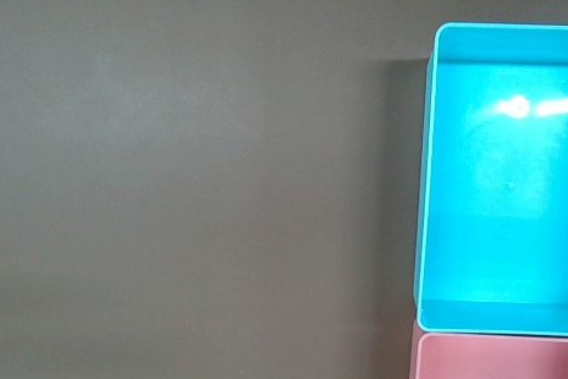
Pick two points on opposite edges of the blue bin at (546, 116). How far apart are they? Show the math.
Actual size ≈ 32.2 cm
Edges: (535, 332), (554, 26)
Size in pixels = √((554 − 535)² + (332 − 26)²) = 307 px
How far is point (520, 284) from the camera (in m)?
0.611
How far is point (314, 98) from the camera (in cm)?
57.7
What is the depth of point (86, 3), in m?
0.565
